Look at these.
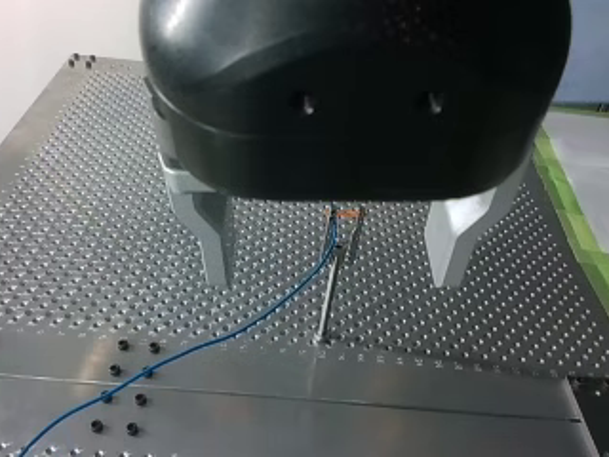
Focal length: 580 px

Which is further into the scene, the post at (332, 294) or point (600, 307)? Point (600, 307)
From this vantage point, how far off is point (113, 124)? About 89.4 centimetres
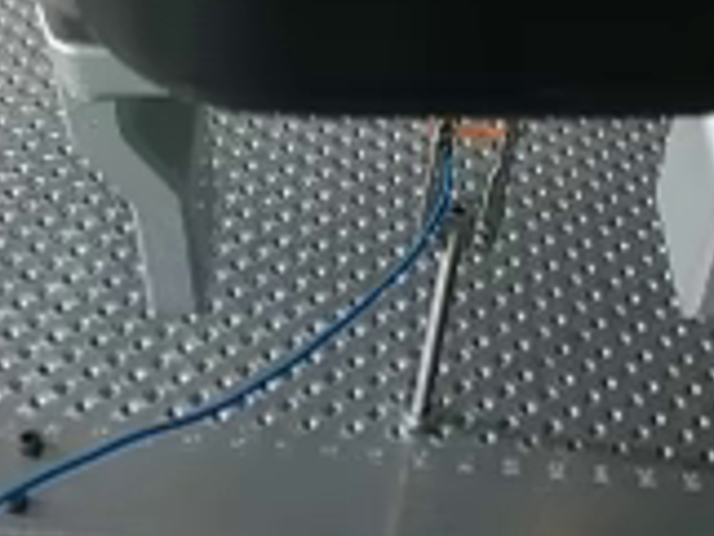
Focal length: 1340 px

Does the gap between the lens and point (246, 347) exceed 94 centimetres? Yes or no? No
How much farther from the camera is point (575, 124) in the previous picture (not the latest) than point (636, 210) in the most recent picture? 33.9 centimetres
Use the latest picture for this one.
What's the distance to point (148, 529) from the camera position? About 54.8 centimetres
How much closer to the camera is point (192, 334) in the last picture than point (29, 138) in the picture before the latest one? 20.6 centimetres
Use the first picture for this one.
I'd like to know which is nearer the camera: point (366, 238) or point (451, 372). Point (451, 372)
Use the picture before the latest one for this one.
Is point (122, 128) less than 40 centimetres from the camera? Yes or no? No
